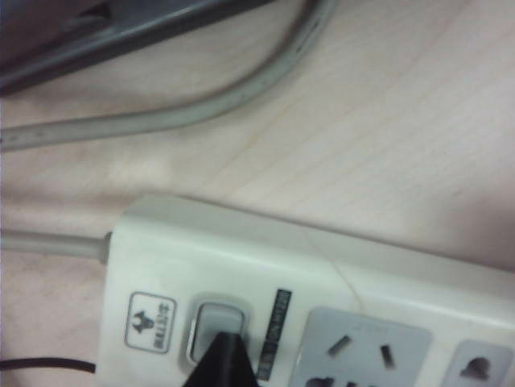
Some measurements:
Operator: teleop check: sideways distance from claw to the button located at [215, 332] (millimetres)?
Robot: 3 left
